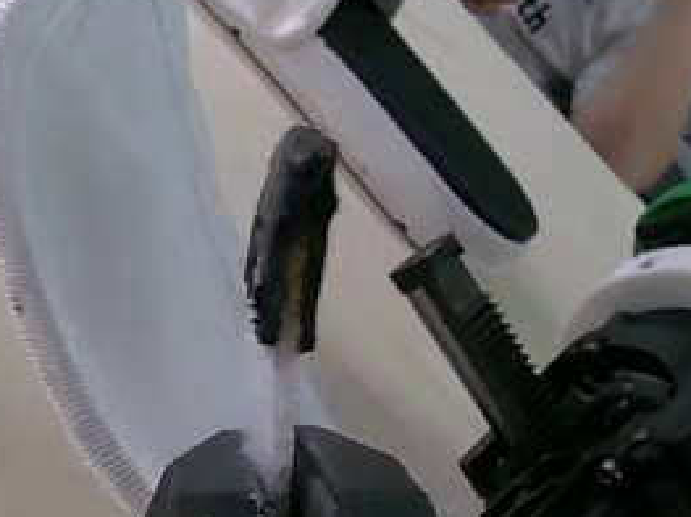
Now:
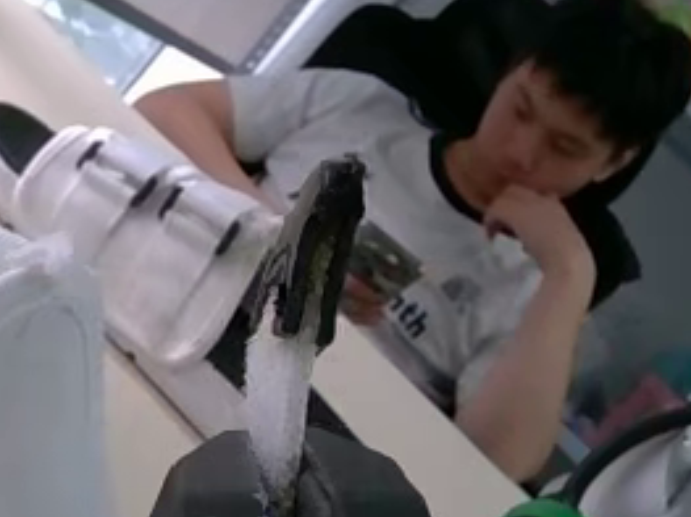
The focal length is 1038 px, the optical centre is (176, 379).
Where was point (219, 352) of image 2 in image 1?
[331, 29]
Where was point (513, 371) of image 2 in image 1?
[638, 72]
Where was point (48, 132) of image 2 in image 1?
out of view
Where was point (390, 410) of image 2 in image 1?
[506, 108]
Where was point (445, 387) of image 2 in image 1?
[561, 90]
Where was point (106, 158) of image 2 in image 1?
out of view
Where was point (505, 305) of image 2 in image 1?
out of view
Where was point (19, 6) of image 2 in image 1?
out of view
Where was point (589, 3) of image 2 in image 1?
out of view
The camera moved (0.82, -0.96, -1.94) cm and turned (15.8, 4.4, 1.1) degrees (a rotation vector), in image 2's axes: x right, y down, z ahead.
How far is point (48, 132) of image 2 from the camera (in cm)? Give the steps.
In image 1: out of view, so can't triangulate
Depth by eye ≈ 48.0 cm
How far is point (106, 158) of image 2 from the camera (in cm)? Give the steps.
In image 1: out of view, so can't triangulate
Depth by eye ≈ 42.3 cm
